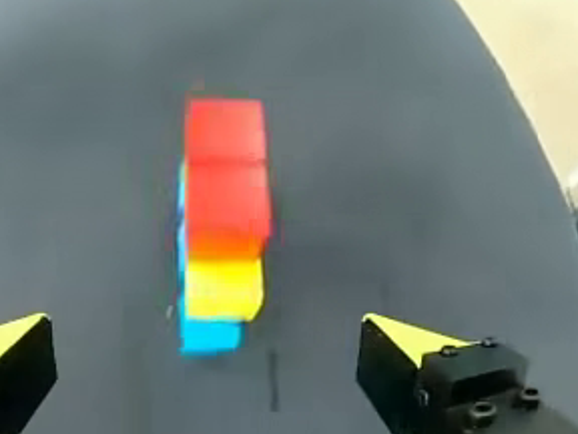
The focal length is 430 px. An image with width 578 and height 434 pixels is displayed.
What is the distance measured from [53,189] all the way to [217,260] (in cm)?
16.8

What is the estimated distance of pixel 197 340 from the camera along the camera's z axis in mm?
219

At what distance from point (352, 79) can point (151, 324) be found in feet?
0.843

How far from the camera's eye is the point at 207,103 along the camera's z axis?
17.0cm

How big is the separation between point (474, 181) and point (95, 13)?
1.249ft

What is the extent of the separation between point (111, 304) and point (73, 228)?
2.34 inches

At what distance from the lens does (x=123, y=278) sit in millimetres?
246

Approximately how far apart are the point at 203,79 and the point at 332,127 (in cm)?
11.1

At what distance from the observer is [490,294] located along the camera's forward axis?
0.935 ft

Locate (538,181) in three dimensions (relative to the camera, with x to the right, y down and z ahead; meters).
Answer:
(0.232, -0.026, 0.342)

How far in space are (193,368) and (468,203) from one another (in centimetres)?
23.4

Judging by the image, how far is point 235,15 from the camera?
370 mm

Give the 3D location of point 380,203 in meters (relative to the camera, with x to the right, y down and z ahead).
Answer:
(0.066, -0.009, 0.302)

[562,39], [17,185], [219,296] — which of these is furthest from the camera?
[562,39]

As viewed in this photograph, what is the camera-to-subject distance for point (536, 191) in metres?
0.336

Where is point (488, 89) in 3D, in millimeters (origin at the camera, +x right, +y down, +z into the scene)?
(207, -122, 385)

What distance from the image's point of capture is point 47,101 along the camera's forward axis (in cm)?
29.3

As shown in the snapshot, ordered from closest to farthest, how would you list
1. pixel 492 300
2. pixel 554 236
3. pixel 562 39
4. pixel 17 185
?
pixel 17 185 < pixel 492 300 < pixel 554 236 < pixel 562 39

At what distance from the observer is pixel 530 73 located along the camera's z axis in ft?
5.630

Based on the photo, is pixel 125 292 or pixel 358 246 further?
pixel 358 246

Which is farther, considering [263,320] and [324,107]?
[324,107]

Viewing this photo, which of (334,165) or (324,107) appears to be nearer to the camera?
(334,165)

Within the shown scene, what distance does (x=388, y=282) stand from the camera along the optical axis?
0.277m
